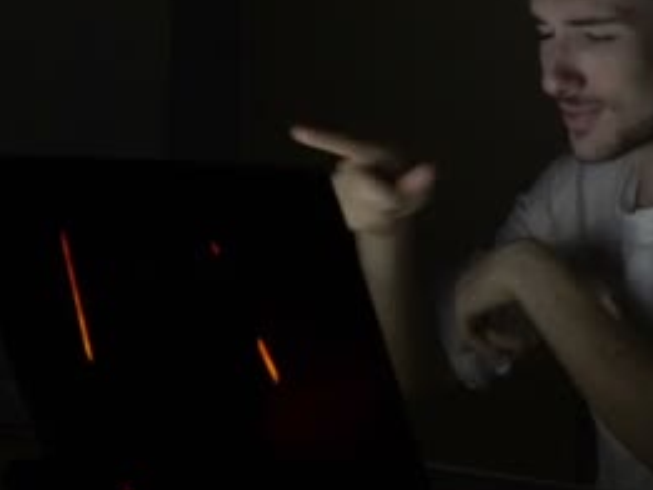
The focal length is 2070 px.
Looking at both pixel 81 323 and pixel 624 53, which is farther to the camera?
pixel 624 53

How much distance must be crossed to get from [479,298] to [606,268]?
15 cm

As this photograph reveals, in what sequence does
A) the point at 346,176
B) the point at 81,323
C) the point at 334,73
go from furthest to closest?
the point at 334,73 → the point at 346,176 → the point at 81,323

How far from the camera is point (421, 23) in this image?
2.55 metres

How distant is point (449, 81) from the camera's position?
2537mm

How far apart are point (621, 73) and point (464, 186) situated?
41 cm

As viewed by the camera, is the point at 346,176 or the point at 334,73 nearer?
the point at 346,176

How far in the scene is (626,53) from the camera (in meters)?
2.15

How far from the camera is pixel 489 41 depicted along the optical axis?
8.18 feet

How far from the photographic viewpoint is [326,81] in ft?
8.75

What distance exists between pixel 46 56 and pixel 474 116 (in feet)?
2.23

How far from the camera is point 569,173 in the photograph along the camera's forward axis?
2294 mm

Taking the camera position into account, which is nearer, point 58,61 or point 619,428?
point 619,428

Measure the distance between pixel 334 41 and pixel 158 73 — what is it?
0.32 meters

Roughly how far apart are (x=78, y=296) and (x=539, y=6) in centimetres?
95

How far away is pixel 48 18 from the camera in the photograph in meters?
2.88

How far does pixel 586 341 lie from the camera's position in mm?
1973

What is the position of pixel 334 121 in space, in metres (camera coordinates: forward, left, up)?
(2.65, -0.01, 0.16)

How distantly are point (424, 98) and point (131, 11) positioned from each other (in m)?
0.52

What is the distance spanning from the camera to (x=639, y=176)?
217cm

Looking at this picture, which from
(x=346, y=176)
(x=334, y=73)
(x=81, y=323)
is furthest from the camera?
(x=334, y=73)

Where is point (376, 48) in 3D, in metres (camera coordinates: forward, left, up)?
(2.60, -0.06, 0.25)

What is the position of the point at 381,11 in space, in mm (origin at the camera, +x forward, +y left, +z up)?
(2596, -69, 293)
